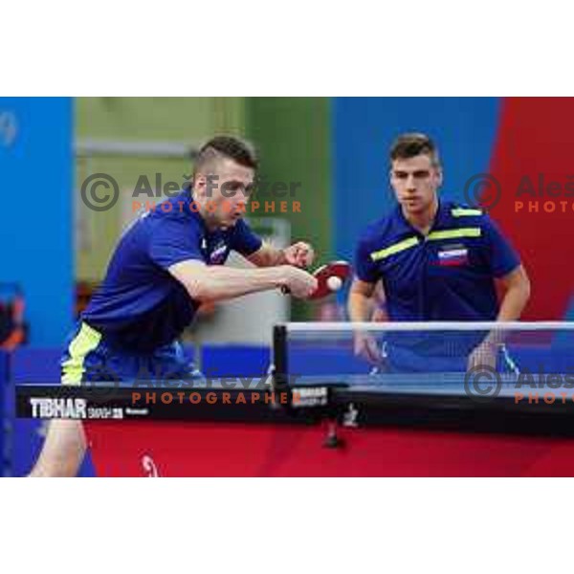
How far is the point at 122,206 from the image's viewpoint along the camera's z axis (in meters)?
17.5

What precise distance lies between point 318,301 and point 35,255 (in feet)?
6.68

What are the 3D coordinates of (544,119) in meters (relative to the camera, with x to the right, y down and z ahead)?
(1.13, -0.73, 13.20)

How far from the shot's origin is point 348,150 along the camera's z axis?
552 inches

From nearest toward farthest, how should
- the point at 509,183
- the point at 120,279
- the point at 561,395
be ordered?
the point at 561,395 < the point at 120,279 < the point at 509,183

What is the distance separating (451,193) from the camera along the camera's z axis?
1293cm

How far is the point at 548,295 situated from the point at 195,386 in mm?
3274

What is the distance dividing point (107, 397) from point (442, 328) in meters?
1.11

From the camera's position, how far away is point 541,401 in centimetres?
864

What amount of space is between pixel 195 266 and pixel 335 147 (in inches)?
162

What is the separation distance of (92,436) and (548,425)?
6.54 ft

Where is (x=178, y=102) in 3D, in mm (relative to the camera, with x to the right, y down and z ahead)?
(-646, -1096, 17969)

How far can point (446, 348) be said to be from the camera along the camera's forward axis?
9.99 m

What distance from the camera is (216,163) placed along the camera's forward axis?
11172mm

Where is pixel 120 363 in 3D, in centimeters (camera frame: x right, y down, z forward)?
(-60, 27, 1084)

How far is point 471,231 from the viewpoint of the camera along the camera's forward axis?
11727 millimetres

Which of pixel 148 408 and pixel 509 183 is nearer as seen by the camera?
pixel 148 408

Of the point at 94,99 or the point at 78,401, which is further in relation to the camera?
the point at 94,99

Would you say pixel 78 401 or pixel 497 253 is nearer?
pixel 78 401

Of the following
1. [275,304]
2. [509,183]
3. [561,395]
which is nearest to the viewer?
[561,395]

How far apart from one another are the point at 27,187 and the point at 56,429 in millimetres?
4310

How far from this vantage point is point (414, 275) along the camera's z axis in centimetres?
1177

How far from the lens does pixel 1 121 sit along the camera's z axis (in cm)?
1410
